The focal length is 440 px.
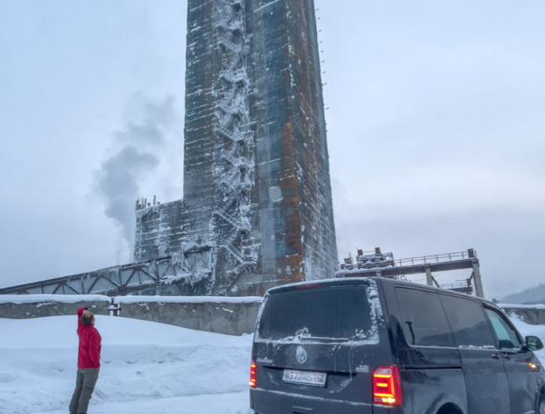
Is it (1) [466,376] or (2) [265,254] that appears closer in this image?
(1) [466,376]

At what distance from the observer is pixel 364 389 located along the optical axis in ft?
13.7

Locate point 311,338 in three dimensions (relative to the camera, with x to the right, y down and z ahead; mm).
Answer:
(396, 1379, 4691)

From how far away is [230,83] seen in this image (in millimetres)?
29463

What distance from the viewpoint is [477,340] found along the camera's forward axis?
560 cm

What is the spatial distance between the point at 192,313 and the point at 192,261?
1269 cm

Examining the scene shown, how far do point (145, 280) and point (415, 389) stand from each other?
24.0 metres

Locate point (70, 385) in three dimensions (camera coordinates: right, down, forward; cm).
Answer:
(-401, 351, 851)

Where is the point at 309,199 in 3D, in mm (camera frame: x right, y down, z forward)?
(2158, -469, 27487)

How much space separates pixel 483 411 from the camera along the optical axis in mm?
5222

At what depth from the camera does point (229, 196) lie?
2723 centimetres

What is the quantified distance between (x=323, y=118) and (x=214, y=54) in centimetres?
994

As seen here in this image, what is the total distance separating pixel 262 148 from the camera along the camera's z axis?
27322 mm

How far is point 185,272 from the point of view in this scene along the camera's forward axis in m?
26.5

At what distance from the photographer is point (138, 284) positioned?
25796 millimetres

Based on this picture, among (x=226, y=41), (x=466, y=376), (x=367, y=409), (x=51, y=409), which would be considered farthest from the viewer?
(x=226, y=41)

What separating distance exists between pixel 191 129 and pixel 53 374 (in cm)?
2281

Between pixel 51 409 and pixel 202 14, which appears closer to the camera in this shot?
pixel 51 409

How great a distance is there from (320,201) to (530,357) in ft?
78.6

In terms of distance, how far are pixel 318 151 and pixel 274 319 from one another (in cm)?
2709

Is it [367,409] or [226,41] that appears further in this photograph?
[226,41]

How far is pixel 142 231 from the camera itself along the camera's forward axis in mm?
30959

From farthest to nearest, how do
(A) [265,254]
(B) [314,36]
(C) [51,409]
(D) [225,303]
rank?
(B) [314,36] > (A) [265,254] > (D) [225,303] > (C) [51,409]
